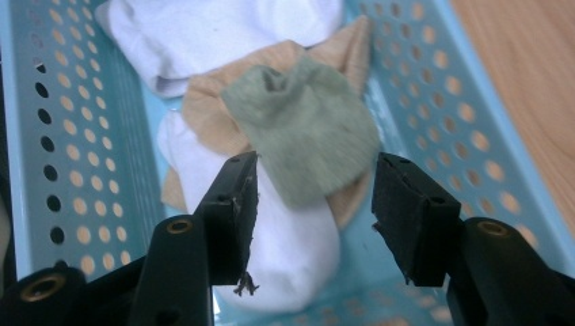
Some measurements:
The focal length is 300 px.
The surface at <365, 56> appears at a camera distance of 20.1 cm.
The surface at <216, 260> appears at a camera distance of 7.6 cm.
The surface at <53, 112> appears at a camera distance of 15.2 cm.
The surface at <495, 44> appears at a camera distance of 22.7 cm.
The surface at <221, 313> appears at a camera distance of 18.2 cm.
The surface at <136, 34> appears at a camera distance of 21.2 cm.
